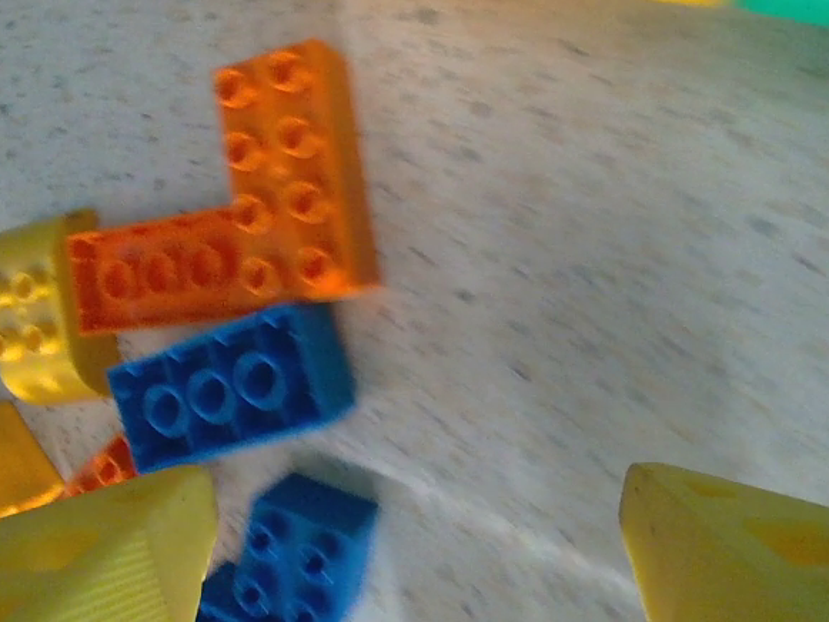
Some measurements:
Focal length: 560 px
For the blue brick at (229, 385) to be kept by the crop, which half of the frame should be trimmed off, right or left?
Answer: right
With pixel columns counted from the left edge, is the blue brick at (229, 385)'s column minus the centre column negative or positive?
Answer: negative
